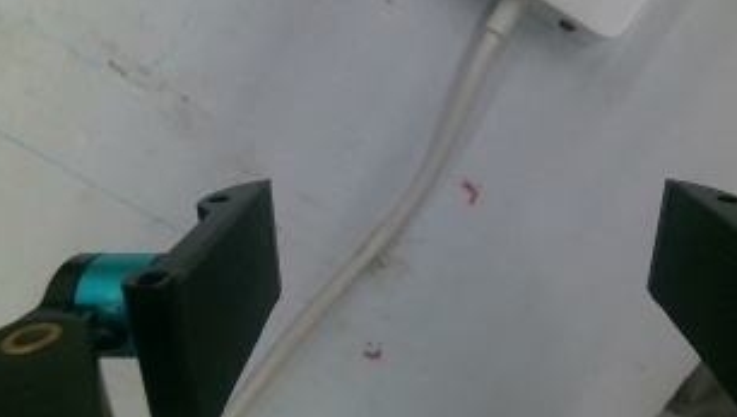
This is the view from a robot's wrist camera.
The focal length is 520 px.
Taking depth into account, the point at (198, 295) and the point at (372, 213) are 6.9 inches apart.
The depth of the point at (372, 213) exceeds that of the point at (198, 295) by 6.8 inches.
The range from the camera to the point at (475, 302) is 10.0 inches.
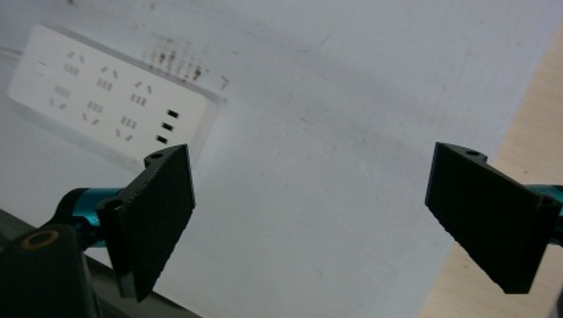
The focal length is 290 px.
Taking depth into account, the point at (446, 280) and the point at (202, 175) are 10.9 inches apart.
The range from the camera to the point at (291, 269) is 11.7 inches.
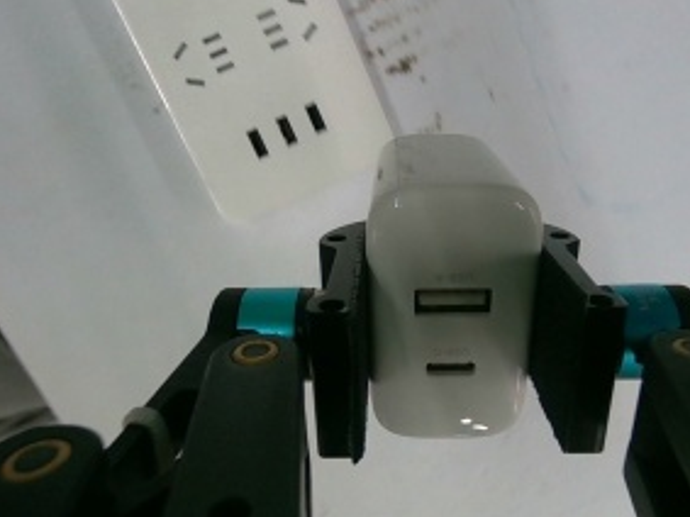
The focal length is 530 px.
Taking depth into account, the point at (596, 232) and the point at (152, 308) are 9.5 inches apart.
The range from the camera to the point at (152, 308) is 11.1 inches.
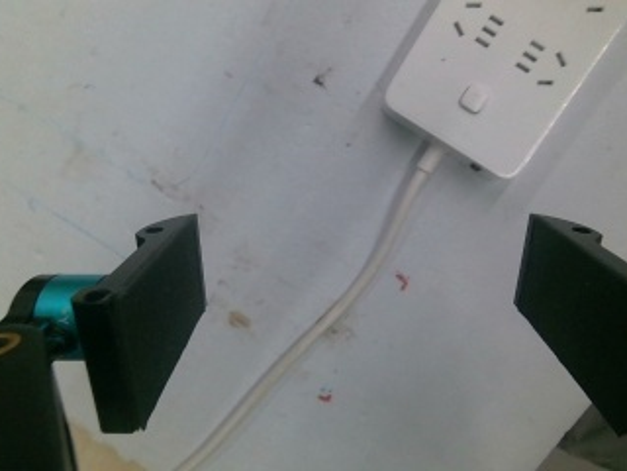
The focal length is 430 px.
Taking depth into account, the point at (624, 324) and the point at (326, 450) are 10.3 inches apart.
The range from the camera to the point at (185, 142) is 11.0 inches.
